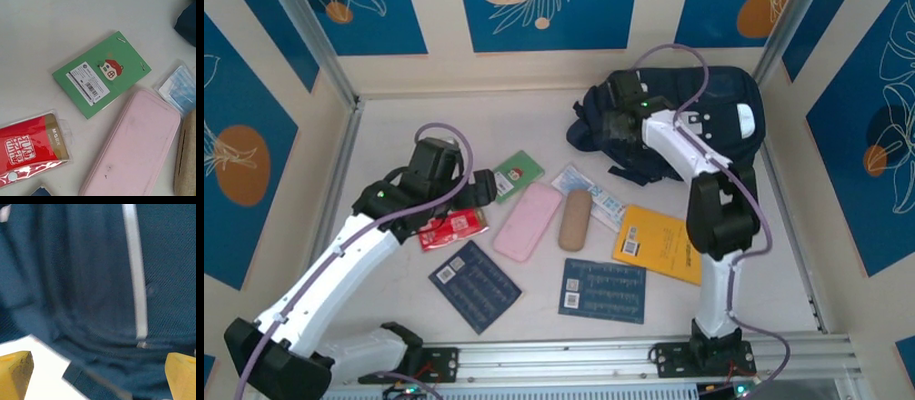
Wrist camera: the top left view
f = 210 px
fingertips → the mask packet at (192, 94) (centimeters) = 35
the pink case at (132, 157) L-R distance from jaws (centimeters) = 6 right
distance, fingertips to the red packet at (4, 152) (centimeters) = 23
